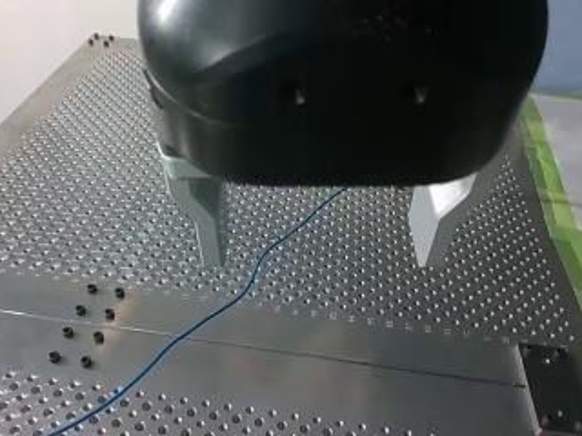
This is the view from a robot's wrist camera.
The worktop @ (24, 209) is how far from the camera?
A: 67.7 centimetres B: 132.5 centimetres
A
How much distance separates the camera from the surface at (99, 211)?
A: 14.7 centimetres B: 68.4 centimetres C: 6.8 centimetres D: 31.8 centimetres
B
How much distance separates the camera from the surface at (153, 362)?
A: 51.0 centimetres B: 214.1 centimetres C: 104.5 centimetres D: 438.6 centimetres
A
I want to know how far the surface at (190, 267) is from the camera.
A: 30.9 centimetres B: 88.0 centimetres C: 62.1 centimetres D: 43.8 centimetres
C
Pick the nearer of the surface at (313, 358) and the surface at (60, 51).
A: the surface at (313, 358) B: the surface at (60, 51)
A
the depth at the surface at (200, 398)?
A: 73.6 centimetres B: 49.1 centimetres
B
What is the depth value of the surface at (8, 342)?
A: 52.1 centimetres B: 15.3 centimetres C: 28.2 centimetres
A
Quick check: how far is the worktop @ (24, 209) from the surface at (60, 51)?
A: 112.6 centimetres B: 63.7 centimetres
A
